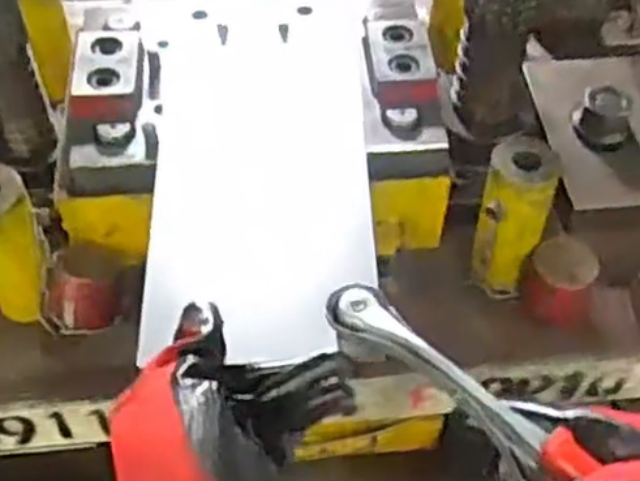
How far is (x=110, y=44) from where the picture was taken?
1.876ft

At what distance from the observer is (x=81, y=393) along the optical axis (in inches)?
20.57

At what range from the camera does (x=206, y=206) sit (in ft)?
1.636

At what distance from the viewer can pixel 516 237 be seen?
1.743 feet

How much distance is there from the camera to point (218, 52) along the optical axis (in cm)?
58.6

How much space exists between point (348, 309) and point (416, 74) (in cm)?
19.4

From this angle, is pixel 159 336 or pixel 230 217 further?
pixel 230 217

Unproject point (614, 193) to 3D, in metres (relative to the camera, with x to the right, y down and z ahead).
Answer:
(0.200, -0.031, 0.597)

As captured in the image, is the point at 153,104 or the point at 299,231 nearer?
the point at 299,231

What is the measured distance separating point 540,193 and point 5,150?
0.345 meters

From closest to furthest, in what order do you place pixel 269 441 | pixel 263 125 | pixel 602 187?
pixel 269 441, pixel 263 125, pixel 602 187

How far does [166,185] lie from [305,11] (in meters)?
0.183

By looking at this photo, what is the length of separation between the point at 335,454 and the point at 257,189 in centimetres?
20.1

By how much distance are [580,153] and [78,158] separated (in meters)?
0.339

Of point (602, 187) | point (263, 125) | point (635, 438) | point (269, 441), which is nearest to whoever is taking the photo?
point (635, 438)

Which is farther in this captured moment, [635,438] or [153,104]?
[153,104]

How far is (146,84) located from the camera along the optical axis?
0.563m

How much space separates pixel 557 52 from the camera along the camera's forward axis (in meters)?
0.750

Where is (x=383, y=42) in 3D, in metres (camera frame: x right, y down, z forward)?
(0.042, -0.125, 0.578)

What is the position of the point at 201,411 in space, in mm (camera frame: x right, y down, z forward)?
(-50, 72, 369)

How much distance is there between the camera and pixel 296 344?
44.1cm

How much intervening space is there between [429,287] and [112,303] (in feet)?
0.662

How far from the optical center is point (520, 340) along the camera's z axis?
556mm
